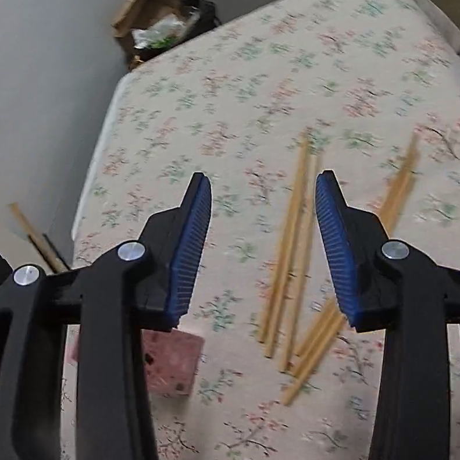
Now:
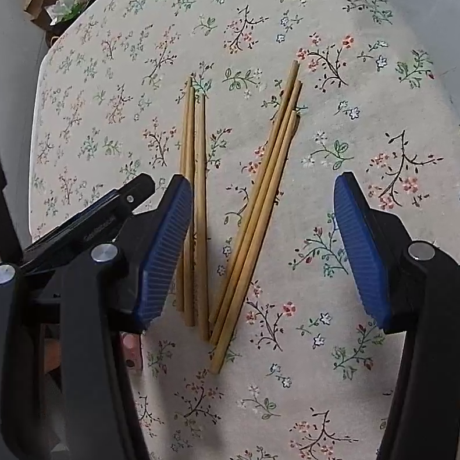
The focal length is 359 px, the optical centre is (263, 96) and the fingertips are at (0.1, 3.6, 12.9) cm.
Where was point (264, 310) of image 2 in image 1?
[356, 345]
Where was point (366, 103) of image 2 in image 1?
out of view
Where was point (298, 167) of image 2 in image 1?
[410, 221]
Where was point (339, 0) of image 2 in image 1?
[456, 89]
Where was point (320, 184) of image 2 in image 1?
[427, 237]
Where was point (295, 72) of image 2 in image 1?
[413, 142]
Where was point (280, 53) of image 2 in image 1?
[400, 124]
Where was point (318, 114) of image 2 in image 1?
[432, 180]
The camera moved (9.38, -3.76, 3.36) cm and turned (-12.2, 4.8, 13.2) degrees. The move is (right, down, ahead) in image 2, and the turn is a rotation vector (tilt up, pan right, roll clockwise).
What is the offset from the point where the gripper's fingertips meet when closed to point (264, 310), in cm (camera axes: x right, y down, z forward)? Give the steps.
In image 1: (356, 345)
Lens distortion: too large to triangulate
Depth ≈ 24.7 cm
Right of the camera ≈ 0.1 cm
Down from the camera ≈ 16.9 cm
From the fingertips = (right, down, depth) - fingertips = (0.1, 16.9, 24.7) - (0.1, 3.6, 12.9) = (0.0, 13.3, 11.8) cm
Between the fingers? no
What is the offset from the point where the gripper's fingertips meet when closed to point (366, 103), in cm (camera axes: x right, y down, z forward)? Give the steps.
In image 1: out of view, so can't triangulate
Depth ≈ 26.7 cm
Right of the camera = (x - centre x) * depth / focal length = (366 - 263) * 26.7 / 359 = 7.7 cm
Down from the camera = (y - centre y) * depth / focal length = (103 - 96) * 26.7 / 359 = 0.5 cm
From the fingertips = (right, down, depth) - fingertips = (7.7, 0.5, 26.7) - (0.1, 3.6, 12.9) = (7.6, -3.1, 13.8) cm
Between the fingers? no
